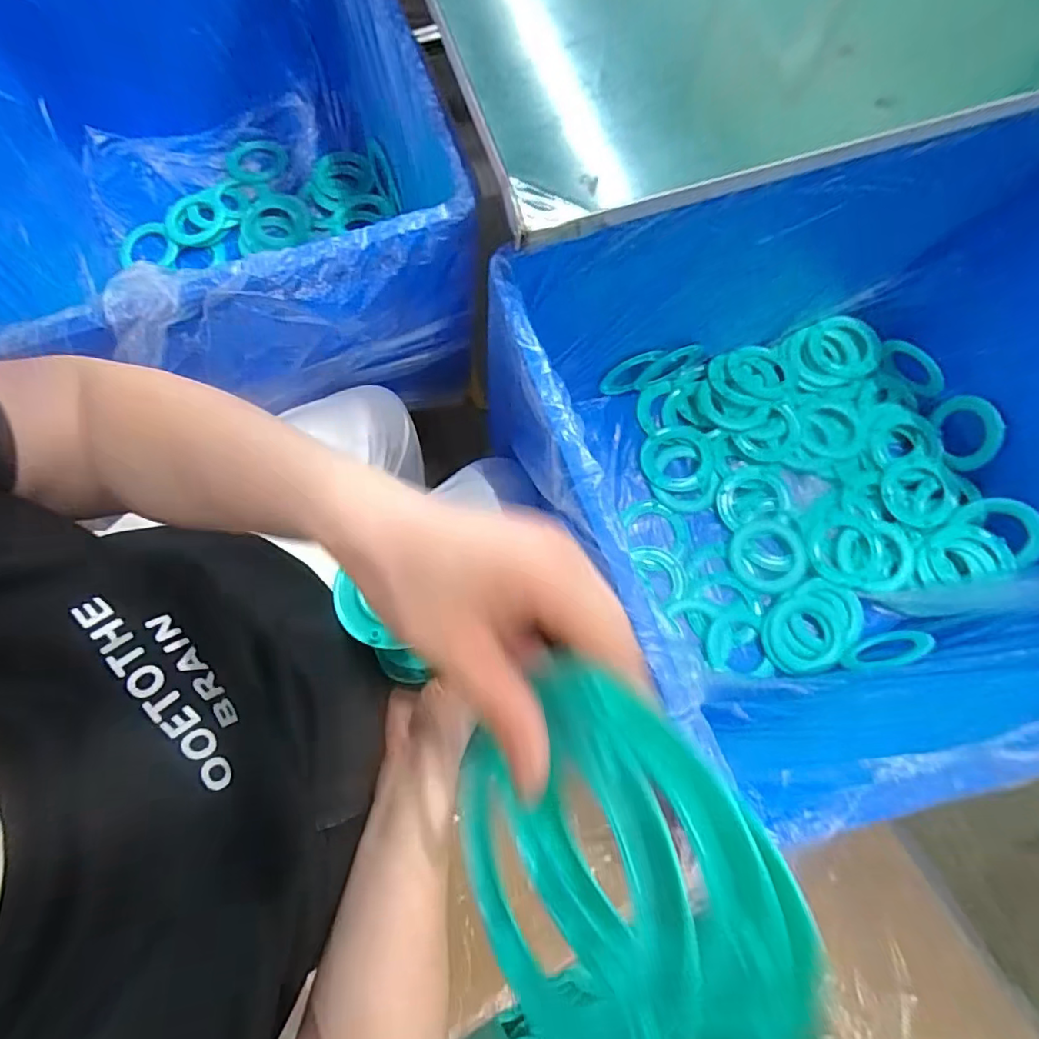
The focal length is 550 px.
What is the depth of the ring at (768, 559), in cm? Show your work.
Edge pixels: (727, 559), (809, 559)
Real size ≈ 11.9 cm
Apparent size = 809 − 727 = 82 px
Depth = focal length × real size ÷ apparent size = 550 × 11.9 ÷ 82 = 79.8 cm
